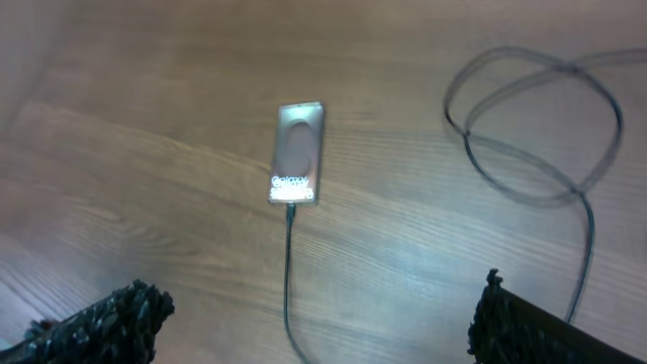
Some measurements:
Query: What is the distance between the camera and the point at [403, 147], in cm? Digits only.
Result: 46.9
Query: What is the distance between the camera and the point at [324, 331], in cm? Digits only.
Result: 42.2
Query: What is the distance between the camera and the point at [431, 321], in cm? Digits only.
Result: 38.9
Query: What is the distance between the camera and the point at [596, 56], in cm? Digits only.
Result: 43.0
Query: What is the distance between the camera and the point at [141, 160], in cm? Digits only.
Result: 61.7
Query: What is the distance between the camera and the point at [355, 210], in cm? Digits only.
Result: 46.1
